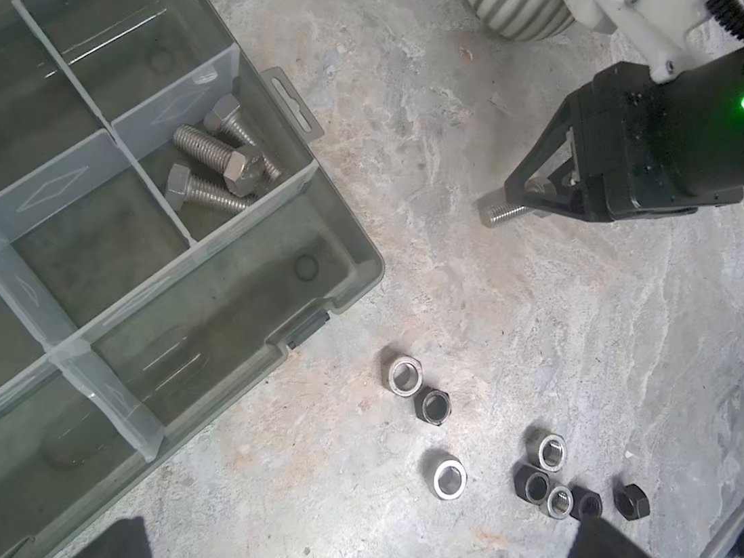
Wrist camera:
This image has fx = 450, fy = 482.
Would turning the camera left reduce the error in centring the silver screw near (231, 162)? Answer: Yes
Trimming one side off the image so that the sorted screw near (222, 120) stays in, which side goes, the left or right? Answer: Right
